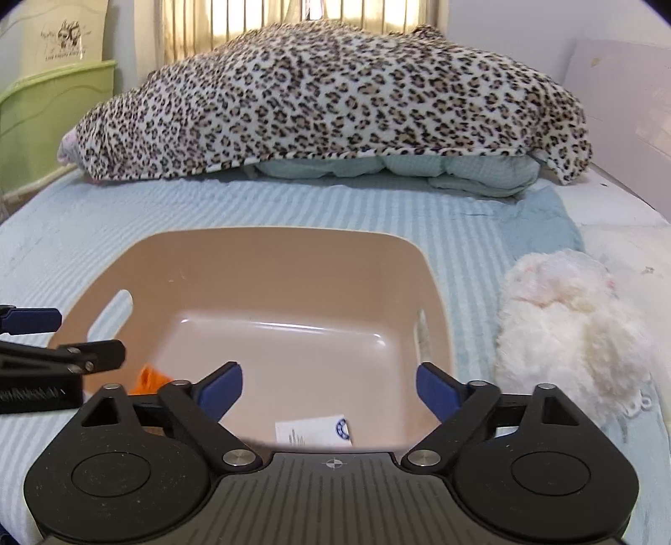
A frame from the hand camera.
**Find the white fluffy plush and give the pixel.**
(566, 327)

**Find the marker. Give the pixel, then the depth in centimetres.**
There isn't a marker in this view.

**Find a beige plastic basket. Give the pixel, then the depth in centimetres.**
(294, 260), 30.5 cm

